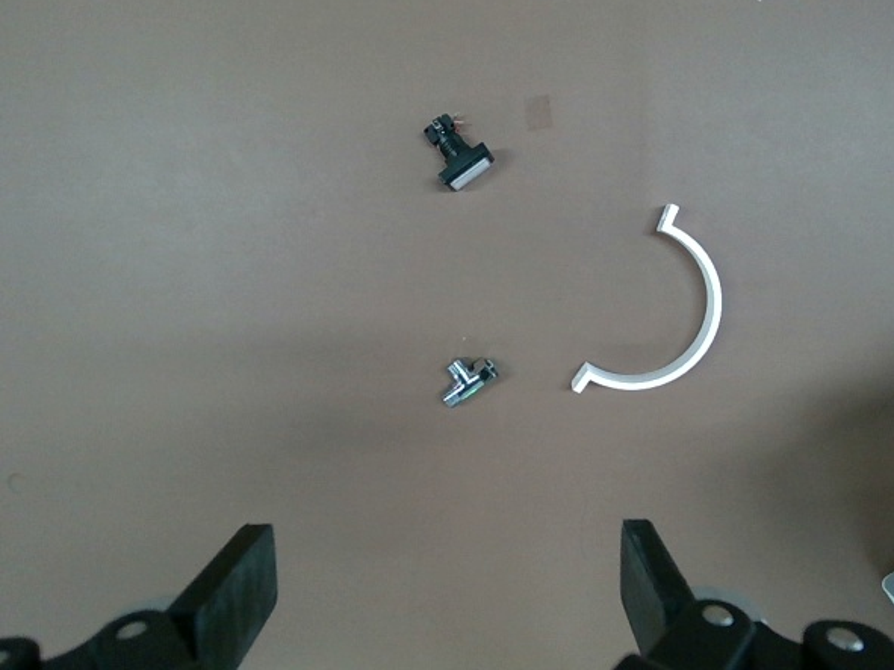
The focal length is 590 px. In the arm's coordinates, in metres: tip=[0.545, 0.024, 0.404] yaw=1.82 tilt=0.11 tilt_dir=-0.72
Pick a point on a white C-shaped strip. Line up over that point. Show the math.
White C-shaped strip: pixel (684, 363)
Where the gripper would land: (518, 313)
Gap right in the image: about 0.155 m
Gap up in the image: about -0.046 m
Image right, in the arm's axes = (cos(yaw), sin(yaw)) = (cos(1.82), sin(1.82)) = (-0.247, 0.969)
Image up, in the arm's axes = (-sin(yaw), cos(yaw)) = (-0.969, -0.247)
Move = gap right * image right + gap up * image up = 0.155 * (-0.247, 0.969) + (-0.046) * (-0.969, -0.247) = (0.006, 0.162) m
New position = tip + move = (0.545, 0.024) + (0.006, 0.162) = (0.551, 0.186) m
Length of the move = sqrt(0.006^2 + 0.162^2) = 0.162 m
Already lined up (within 0.02 m)? 0.162 >= 0.02, so no
